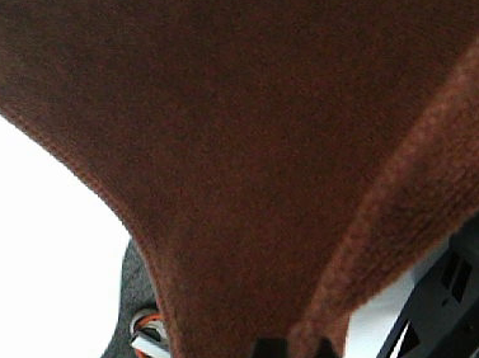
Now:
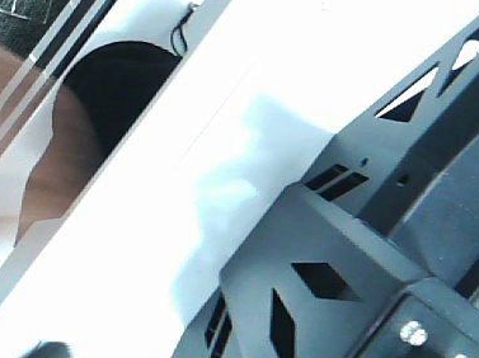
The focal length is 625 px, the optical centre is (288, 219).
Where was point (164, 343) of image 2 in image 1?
[400, 293]
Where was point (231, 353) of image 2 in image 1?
[476, 283]
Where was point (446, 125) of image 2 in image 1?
out of view
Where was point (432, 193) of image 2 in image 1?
out of view
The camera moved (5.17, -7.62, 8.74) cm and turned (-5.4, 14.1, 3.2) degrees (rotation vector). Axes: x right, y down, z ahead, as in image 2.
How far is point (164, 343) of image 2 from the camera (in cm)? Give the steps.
Same point in image 1: (400, 293)
Lens distortion: small
Corrected for the turn = (400, 293) rotated by (5.4, -14.1, -3.2) degrees = (247, 231)
Parallax in y = 231 - 343 = -112 px
Pixels from centre = 231 - 219 = 12 px
Depth = (focal length × move down - pixels from centre × move ahead) / parallax = (625 × (-7.62) - 12 × 8.74) / (-112) = (-4762.5 - 104.88) / (-112) = -4867.38 / (-112) = 43.5 cm
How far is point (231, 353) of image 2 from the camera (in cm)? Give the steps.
Same point in image 1: (476, 283)
Lens distortion: small
Corrected for the turn = (476, 283) rotated by (5.4, -14.1, -3.2) degrees = (318, 216)
Parallax in y = 216 - 353 = -137 px
Pixels from centre = 216 - 219 = -3 px
Depth = (focal length × move down - pixels from centre × move ahead) / parallax = (625 × (-7.62) - (-3) × 8.74) / (-137) = (-4762.5 - (-26.22)) / (-137) = -4736.28 / (-137) = 34.6 cm
